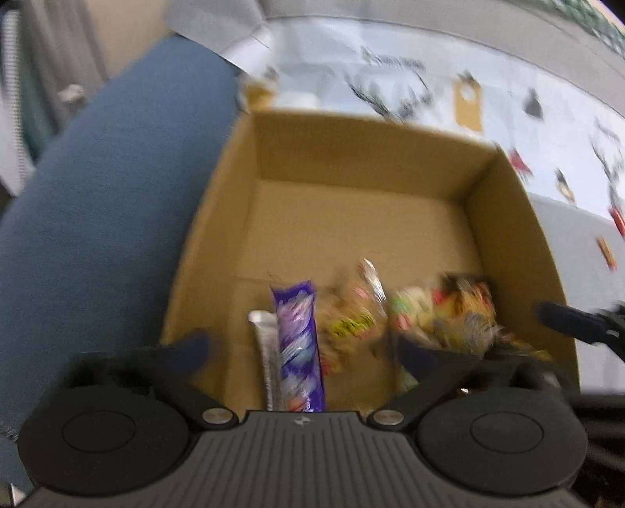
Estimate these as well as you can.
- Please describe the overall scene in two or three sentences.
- An open cardboard box holds several packaged items, including a purple wrapped bar and some clear or colourful packets. To its left is a blue upholstered surface, and behind it lies white paper printed with antlered deer and tag-like shapes. Dark parts of a gripper occupy the bottom of the view.
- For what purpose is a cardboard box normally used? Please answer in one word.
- Storage
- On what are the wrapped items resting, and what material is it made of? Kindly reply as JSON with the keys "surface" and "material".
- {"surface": "bottom of an open box", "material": "cardboard"}
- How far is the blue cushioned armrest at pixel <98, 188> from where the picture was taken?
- Roughly 174 mm from the viewpoint.
